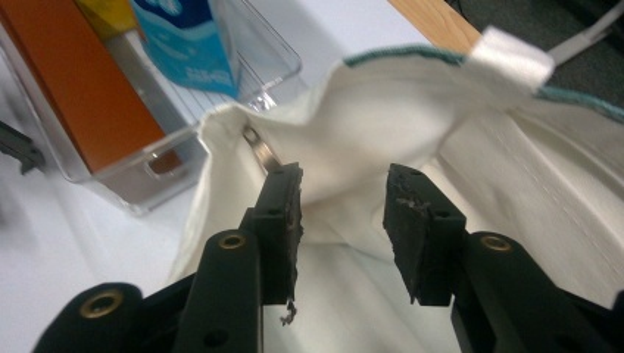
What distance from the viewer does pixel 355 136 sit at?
16.6 centimetres

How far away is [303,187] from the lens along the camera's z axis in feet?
0.582

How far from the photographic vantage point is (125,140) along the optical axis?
199 mm

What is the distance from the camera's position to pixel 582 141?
0.115m

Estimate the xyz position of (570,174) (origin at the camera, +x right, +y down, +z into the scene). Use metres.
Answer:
(0.103, -0.001, 0.126)

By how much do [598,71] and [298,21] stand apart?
4.943 ft

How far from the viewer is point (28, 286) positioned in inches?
8.60

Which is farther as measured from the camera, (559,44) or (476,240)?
(559,44)

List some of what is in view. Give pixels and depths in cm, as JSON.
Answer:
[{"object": "bag", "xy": [473, 177], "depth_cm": 17.9}]

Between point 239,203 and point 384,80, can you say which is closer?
point 384,80

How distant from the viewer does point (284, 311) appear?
0.737 feet

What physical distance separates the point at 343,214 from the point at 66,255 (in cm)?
20.1

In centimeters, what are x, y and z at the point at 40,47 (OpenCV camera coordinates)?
(-18.8, -8.9, 22.0)

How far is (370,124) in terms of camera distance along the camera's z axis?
0.532 feet

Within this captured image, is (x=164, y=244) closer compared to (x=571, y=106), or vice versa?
(x=571, y=106)

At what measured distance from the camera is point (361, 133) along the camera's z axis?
0.165m

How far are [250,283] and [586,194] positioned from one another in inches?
5.42

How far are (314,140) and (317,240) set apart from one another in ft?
0.307
